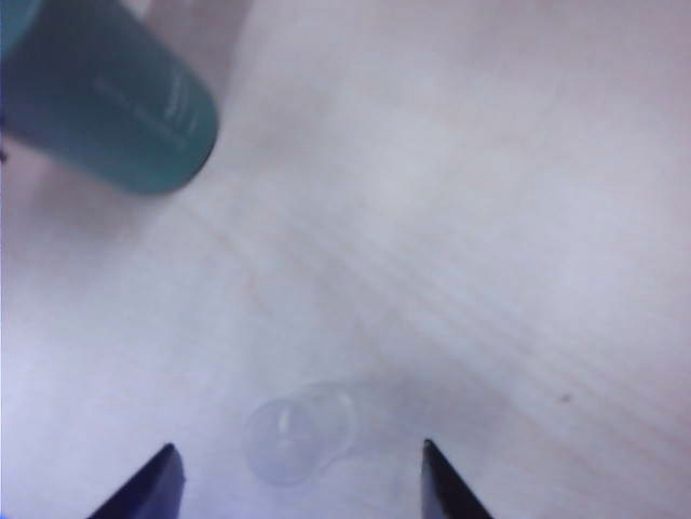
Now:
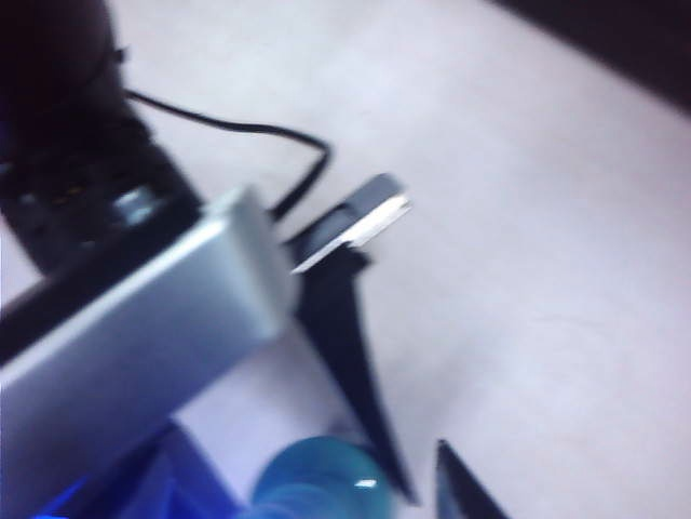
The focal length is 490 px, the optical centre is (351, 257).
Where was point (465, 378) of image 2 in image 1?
[342, 116]
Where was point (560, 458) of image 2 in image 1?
[491, 172]
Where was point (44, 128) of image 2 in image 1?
out of view
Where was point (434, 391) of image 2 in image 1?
[305, 148]
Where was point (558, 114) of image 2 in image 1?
out of view
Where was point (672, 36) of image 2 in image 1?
out of view
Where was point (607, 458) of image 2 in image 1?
[556, 149]
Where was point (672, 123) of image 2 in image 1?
out of view
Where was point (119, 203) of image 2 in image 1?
out of view
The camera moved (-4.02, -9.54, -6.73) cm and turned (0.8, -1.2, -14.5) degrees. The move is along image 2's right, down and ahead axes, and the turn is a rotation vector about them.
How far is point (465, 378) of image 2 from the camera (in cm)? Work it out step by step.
Match in image 1: (342, 116)
Lens distortion: small
Without the rotation = (342, 116) rotated by (-0.8, 1.2, 14.5) degrees = (387, 127)
Shift in y = 127 - 378 = -251 px
Pixels from centre = 127 - 257 = -130 px
Depth = (focal length · move down - pixels from centre · move ahead) / shift = (490 · (-9.54) - (-130) · (-6.73)) / (-251) = (-4674.6 - 874.9) / (-251) = -5549.5 / (-251) = 22.1 cm
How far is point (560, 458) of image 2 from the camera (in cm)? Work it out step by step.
Match in image 1: (491, 172)
Lens distortion: small
Without the rotation = (491, 172) rotated by (-0.8, 1.2, 14.5) degrees = (518, 218)
Shift in y = 218 - 458 = -240 px
Pixels from centre = 218 - 257 = -39 px
Depth = (focal length · move down - pixels from centre · move ahead) / shift = (490 · (-9.54) - (-39) · (-6.73)) / (-240) = (-4674.6 - 262.47) / (-240) = -4937.07 / (-240) = 20.6 cm
